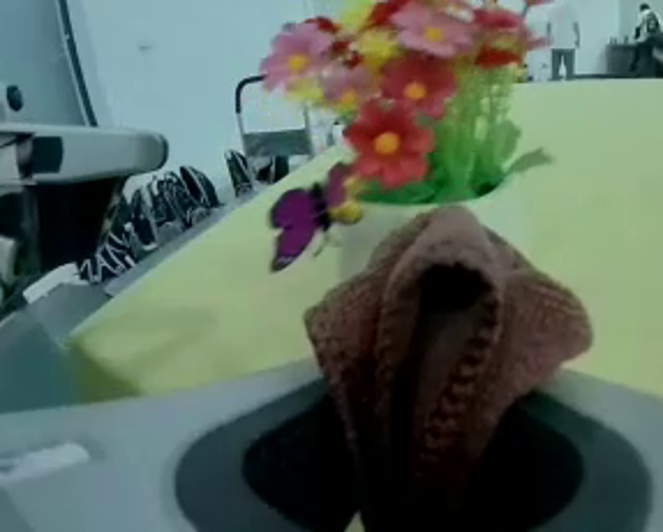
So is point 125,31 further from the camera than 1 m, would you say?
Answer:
Yes
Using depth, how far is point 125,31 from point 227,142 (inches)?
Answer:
roughly 44.2 in
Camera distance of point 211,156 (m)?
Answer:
Roughly 2.652 m.
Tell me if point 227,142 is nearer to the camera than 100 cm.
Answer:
No
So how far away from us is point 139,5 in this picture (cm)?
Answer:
Depth: 184.9 cm.
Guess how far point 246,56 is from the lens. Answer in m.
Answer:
Point 246,56 sits about 2.672 m away.
